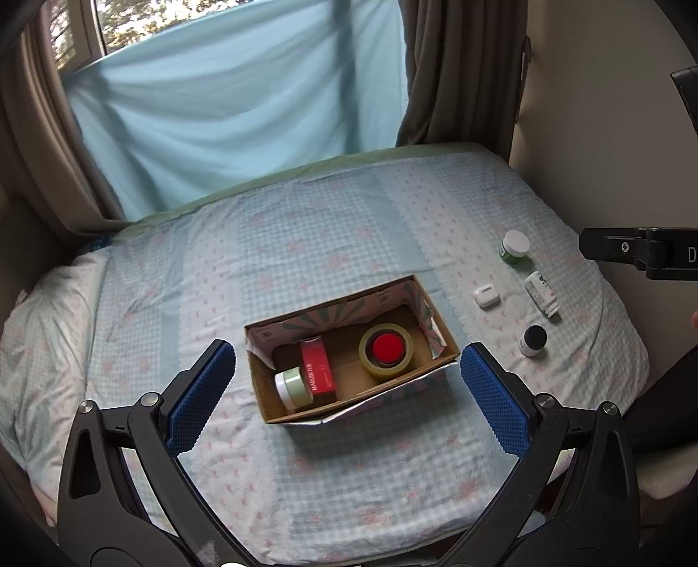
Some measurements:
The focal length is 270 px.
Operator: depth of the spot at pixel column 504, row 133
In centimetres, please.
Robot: 86.5 cm
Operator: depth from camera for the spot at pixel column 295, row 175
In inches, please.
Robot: 32.0 in
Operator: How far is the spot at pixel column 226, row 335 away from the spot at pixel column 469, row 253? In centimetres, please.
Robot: 58.6 cm
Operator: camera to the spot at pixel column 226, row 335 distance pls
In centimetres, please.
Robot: 51.7 cm
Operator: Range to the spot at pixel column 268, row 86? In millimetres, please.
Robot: 767 mm
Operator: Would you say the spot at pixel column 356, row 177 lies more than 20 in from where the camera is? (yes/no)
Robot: yes
